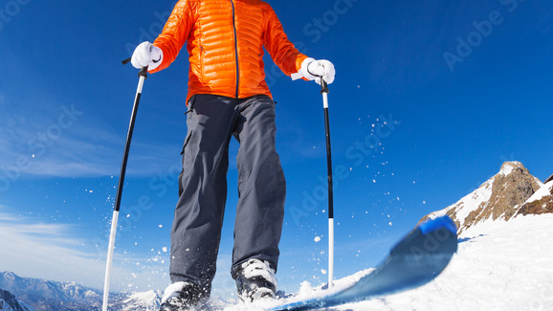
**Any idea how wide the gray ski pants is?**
around 0.46 m

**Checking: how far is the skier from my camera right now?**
around 2.20 m

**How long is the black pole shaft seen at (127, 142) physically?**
around 0.69 m

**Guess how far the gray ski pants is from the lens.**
around 2.15 m

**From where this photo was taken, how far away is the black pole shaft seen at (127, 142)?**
around 2.37 m

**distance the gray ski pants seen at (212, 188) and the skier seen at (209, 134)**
around 0.24 m

